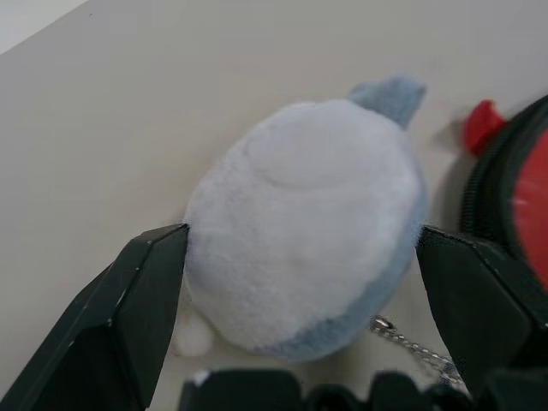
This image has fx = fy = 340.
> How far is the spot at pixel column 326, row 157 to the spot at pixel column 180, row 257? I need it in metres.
around 0.047 m
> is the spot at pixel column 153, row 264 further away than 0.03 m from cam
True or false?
true
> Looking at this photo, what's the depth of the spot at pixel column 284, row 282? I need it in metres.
around 0.084 m
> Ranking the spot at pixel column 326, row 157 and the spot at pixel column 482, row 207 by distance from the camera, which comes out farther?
the spot at pixel column 482, row 207
